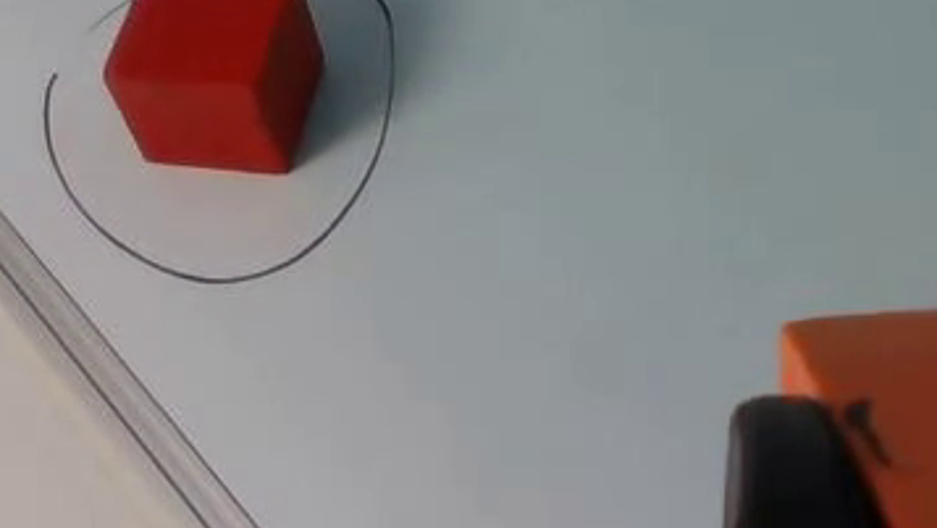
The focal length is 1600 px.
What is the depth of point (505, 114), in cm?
54.0
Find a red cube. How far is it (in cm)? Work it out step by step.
Location: (211, 72)
Edge pixels: (112, 54), (321, 73)
Apparent size = sqrt((321 - 112)^2 + (73 - 54)^2) = 210 px
Physical size: about 7.0 cm
Depth = focal length * physical size / apparent size = 1600 * 7.0 / 210 = 53.3 cm
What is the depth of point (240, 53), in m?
0.49
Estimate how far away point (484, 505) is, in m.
0.46
